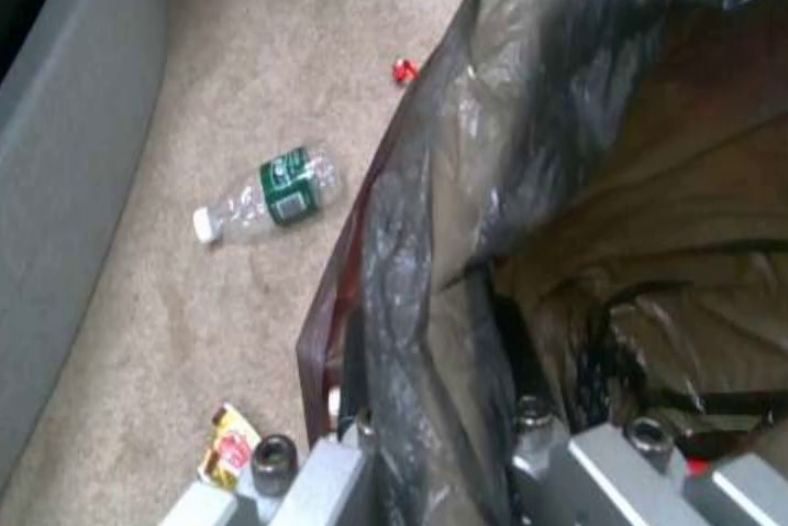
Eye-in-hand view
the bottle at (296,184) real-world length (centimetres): 18.8
